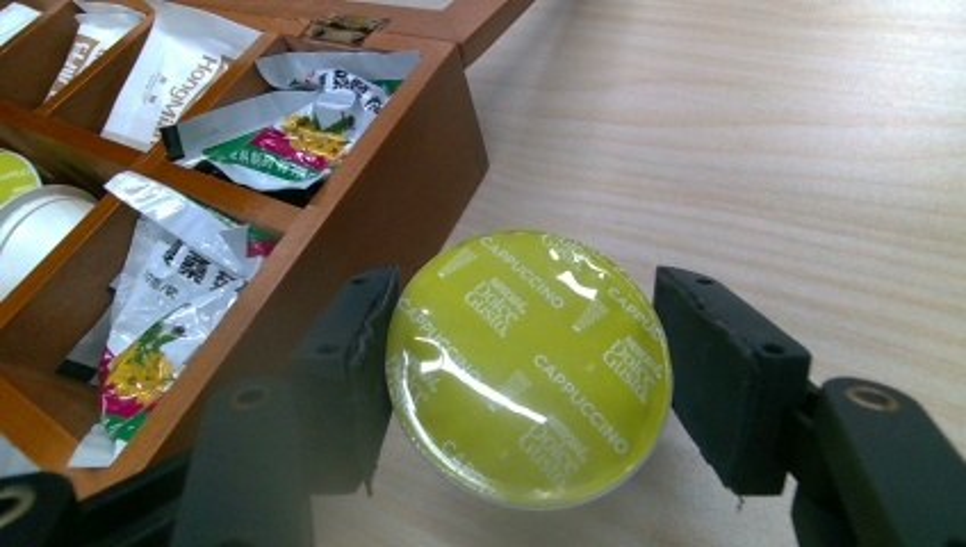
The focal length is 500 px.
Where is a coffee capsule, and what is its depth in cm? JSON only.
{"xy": [529, 365], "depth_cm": 8.2}
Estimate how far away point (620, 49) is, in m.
0.198
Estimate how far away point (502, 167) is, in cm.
17.9
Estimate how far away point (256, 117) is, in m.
0.156
